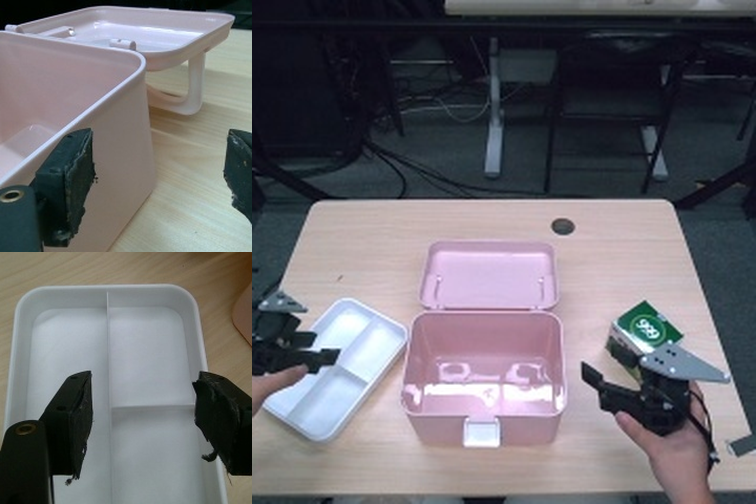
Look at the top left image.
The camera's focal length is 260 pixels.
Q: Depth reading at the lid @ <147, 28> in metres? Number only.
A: 0.345
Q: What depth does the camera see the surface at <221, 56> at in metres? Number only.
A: 0.422
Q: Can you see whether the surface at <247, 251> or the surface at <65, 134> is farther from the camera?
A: surface at <247, 251>
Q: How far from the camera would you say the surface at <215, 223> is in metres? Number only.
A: 0.205
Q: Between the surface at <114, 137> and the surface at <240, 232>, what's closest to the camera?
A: surface at <114, 137>
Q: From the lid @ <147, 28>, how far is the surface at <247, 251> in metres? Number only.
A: 0.282
